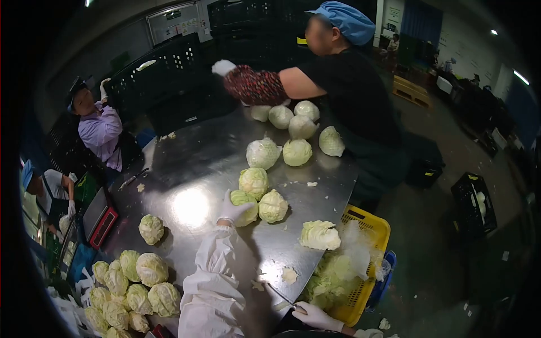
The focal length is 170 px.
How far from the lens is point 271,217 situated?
0.57m

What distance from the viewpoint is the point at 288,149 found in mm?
732

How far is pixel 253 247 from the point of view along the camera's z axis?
0.57m

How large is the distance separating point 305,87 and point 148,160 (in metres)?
1.16

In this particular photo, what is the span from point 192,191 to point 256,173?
0.37 metres

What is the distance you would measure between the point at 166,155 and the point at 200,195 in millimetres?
488

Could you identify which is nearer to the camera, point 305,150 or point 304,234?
point 304,234

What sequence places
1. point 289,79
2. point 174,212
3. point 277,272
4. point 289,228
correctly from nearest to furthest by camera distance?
1. point 289,79
2. point 277,272
3. point 289,228
4. point 174,212

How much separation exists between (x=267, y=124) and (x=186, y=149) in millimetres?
551

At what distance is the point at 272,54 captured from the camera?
984 millimetres

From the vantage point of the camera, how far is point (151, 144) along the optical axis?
1.05 m

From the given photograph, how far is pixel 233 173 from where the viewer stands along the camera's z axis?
0.80 meters

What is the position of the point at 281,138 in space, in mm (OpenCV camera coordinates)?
(-41, -201, 989)

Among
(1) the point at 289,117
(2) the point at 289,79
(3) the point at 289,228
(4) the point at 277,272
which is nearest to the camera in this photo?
(2) the point at 289,79

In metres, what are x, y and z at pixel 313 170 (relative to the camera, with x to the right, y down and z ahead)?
(0.116, -0.012, 0.785)

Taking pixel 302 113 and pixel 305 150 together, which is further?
pixel 302 113

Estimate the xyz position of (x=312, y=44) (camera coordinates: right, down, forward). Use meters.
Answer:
(0.094, -0.496, 0.527)

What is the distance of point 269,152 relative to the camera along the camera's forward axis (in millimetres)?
706

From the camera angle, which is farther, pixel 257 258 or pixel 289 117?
pixel 289 117

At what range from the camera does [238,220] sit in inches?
20.61

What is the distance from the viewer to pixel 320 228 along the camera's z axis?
588 mm

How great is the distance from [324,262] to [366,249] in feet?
0.83

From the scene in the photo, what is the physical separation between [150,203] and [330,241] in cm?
94.0
